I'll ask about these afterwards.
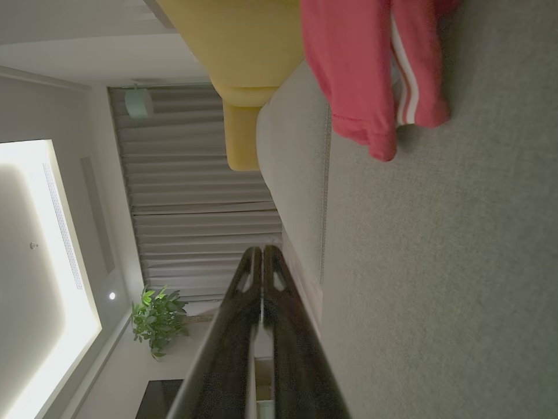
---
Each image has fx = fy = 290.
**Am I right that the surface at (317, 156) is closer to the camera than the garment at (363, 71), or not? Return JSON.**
{"answer": false}

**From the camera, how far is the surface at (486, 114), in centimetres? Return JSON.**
{"answer_cm": 13.7}

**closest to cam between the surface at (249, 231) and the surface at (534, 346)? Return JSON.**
{"answer": "surface at (534, 346)"}

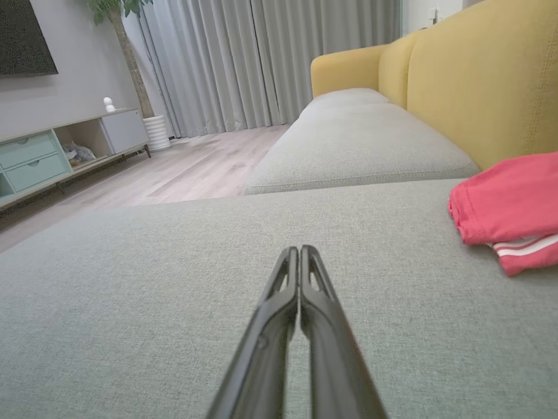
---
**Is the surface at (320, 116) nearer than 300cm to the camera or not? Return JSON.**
{"answer": true}

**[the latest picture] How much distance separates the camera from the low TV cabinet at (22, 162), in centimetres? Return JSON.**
{"answer_cm": 189.5}

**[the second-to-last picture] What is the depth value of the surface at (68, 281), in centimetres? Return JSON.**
{"answer_cm": 278.1}

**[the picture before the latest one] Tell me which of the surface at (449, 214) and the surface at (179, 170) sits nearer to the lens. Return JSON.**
{"answer": "surface at (449, 214)"}

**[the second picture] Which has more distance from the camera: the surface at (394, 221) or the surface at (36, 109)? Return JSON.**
{"answer": "surface at (36, 109)"}

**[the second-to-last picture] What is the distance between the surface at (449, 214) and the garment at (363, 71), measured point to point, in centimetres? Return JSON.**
{"answer_cm": 10.0}

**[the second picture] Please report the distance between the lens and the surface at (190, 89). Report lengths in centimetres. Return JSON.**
{"answer_cm": 383.6}

